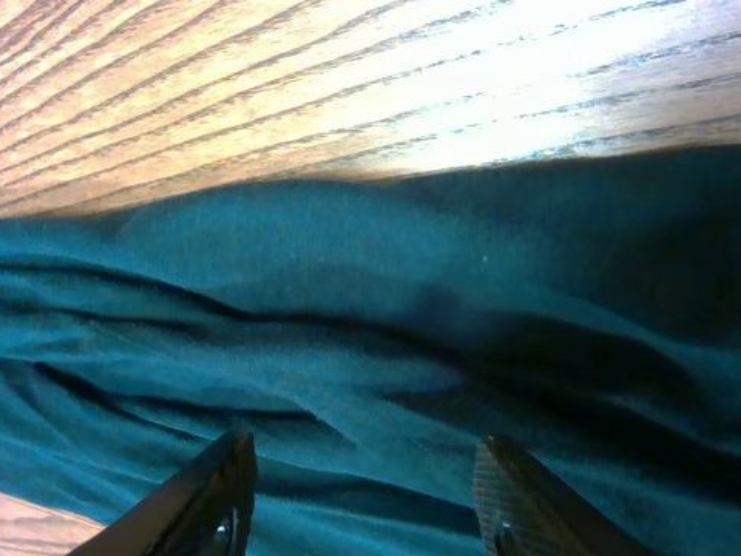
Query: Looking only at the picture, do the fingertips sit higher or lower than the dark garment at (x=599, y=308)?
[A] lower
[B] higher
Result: [A]
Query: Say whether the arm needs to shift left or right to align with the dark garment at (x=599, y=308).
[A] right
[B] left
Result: [A]
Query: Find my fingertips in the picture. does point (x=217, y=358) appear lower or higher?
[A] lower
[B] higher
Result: [B]
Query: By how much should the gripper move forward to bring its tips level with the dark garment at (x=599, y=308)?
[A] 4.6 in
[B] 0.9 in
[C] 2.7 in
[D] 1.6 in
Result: [D]
